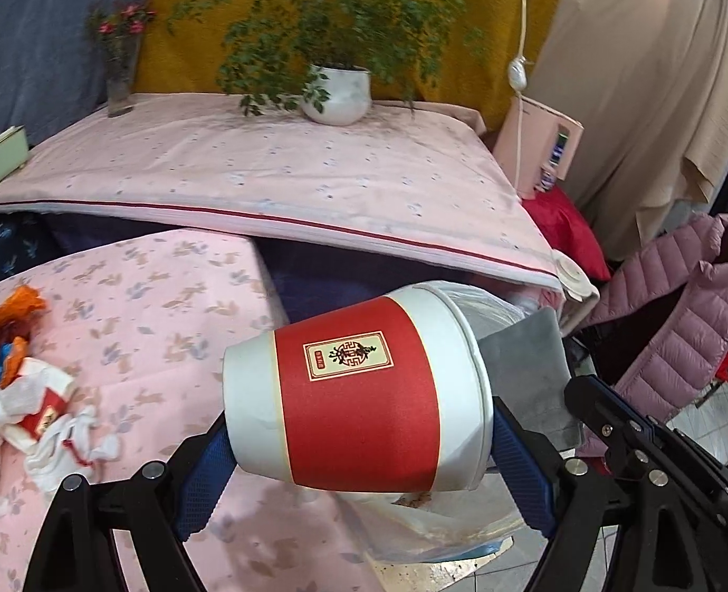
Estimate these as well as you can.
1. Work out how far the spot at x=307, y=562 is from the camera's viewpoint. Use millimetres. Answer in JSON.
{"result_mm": 161}
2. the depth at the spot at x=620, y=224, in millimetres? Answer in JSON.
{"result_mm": 792}
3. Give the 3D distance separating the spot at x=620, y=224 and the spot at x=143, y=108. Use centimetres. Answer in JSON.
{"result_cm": 157.8}
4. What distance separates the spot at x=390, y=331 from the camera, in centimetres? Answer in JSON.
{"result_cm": 11.0}
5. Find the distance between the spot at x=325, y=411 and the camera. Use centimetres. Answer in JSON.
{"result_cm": 9.5}
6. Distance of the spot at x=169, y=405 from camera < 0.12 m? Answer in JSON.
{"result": false}
